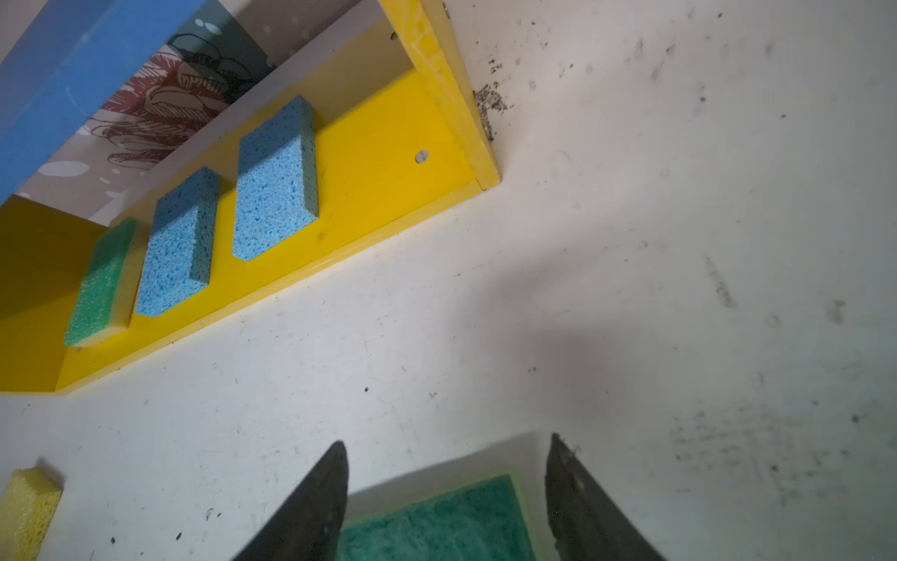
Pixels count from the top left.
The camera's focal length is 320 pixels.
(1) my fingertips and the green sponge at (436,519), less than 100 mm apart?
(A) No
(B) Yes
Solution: B
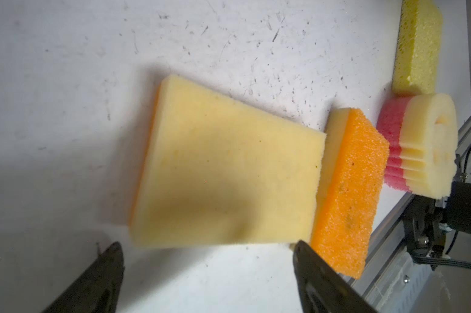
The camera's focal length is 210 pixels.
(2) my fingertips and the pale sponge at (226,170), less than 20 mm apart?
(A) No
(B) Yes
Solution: A
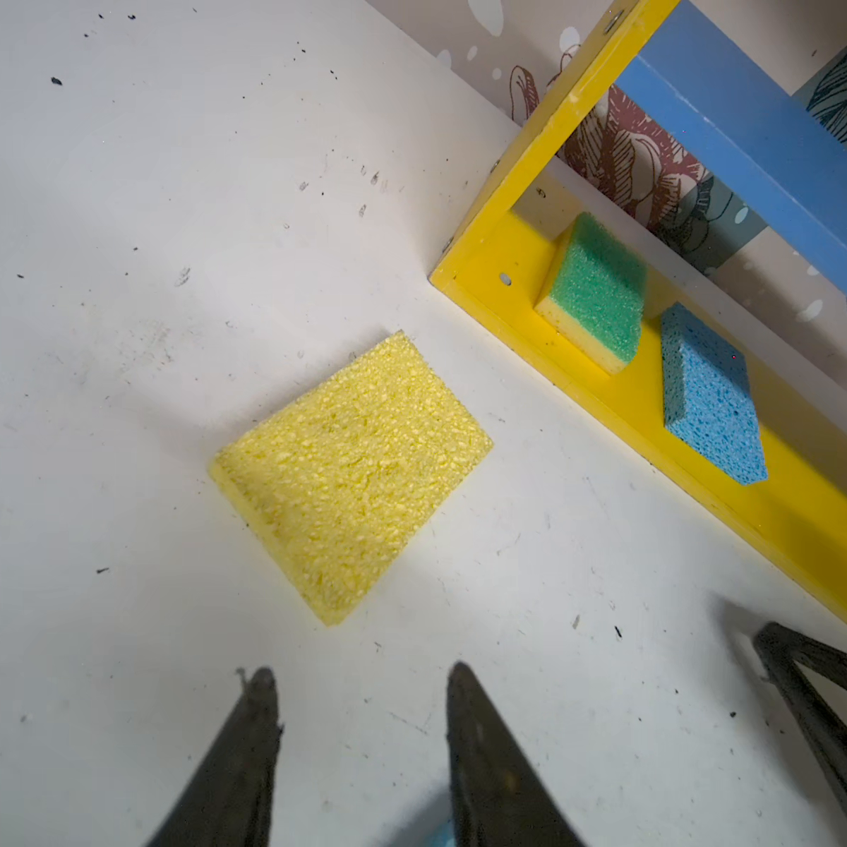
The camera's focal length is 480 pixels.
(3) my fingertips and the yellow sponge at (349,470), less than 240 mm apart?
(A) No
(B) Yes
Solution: B
